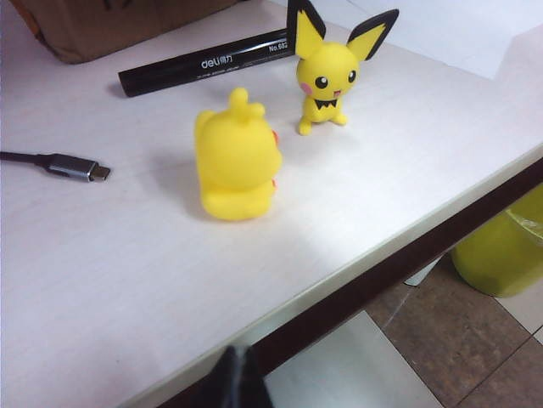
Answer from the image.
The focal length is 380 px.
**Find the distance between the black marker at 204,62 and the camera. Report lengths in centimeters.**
Roughly 24.9 centimeters.

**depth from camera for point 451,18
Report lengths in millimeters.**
324 millimeters.

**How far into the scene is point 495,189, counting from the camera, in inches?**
The depth is 9.4 inches.

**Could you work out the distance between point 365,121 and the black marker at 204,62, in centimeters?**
I'd say 10.9 centimeters.

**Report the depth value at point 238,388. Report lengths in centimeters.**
It's roughly 8.6 centimeters from the lens.

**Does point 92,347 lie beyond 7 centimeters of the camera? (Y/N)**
Y

